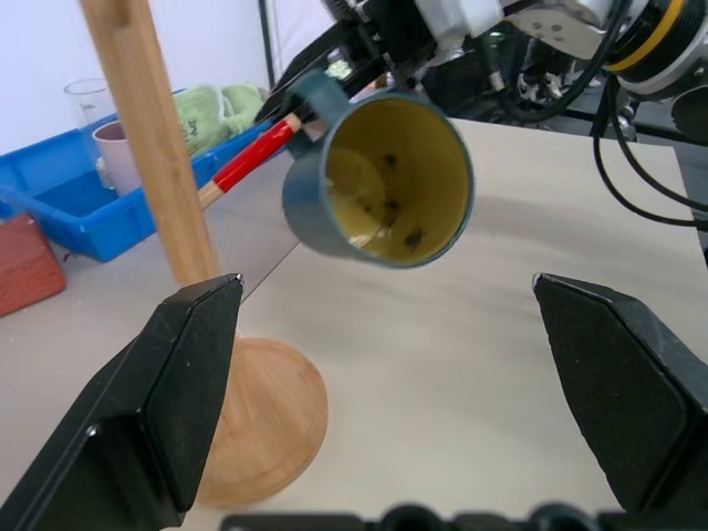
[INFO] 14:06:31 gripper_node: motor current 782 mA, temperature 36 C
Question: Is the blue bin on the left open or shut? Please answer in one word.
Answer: Open

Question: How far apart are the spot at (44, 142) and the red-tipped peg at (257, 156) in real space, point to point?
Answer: Roughly 20.8 inches in a straight line.

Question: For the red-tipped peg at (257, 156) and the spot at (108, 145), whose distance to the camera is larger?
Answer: The spot at (108, 145), I'd say.

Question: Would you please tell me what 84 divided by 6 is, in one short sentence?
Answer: 84 divided by 6 is 14.

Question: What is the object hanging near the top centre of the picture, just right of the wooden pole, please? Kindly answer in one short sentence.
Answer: It is a mug with a yellowish inside.

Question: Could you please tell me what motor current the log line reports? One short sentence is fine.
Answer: The reported motor current is 782 mA.

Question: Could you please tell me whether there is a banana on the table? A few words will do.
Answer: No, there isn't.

